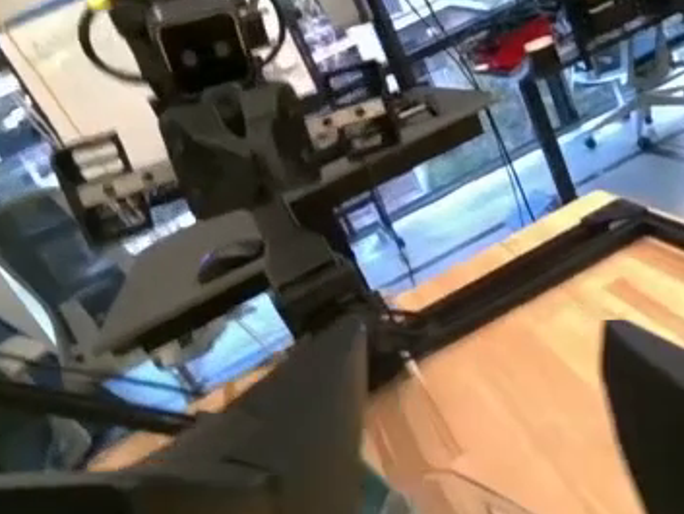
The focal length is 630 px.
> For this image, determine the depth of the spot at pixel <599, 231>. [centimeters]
71.9 cm
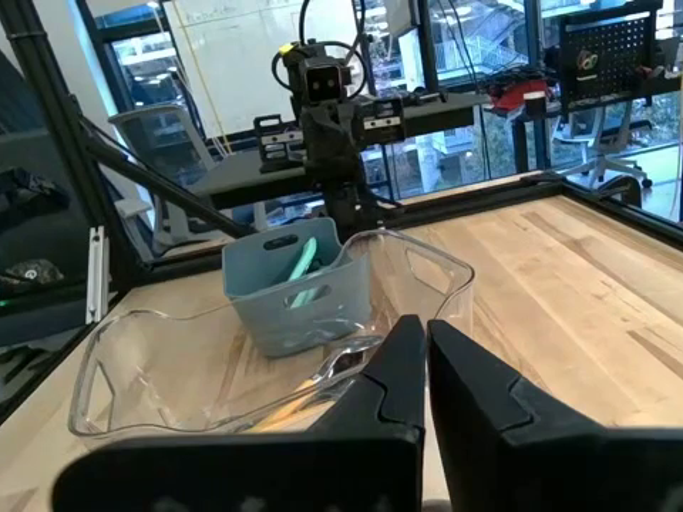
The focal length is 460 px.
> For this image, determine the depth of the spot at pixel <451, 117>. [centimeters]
110.2 cm
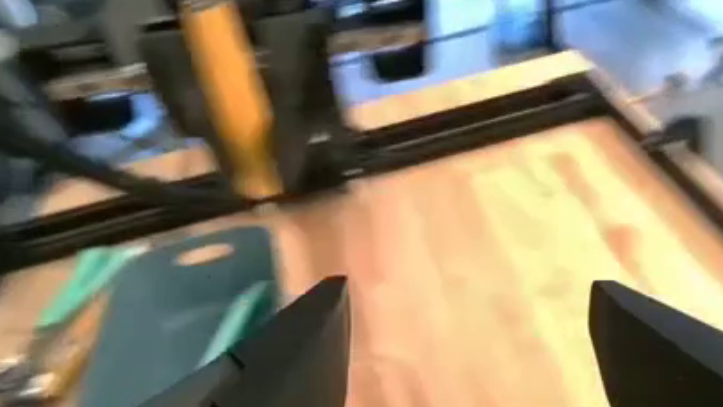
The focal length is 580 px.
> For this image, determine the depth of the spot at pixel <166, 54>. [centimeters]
25.0 cm
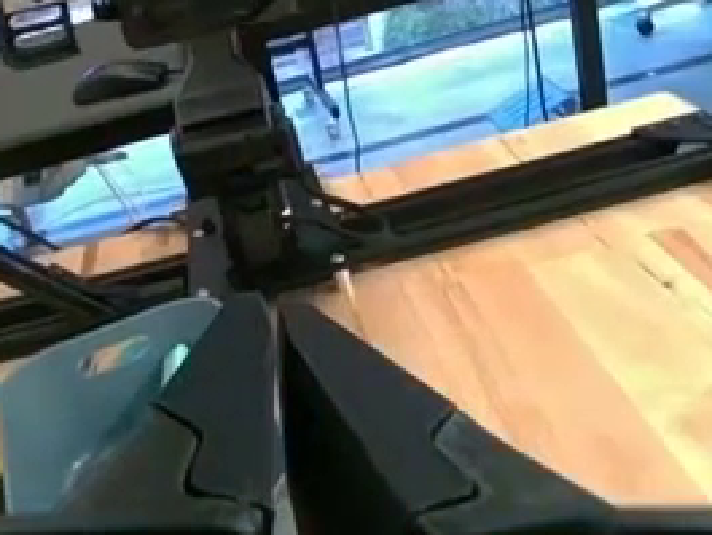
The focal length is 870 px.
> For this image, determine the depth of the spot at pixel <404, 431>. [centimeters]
7.3 cm
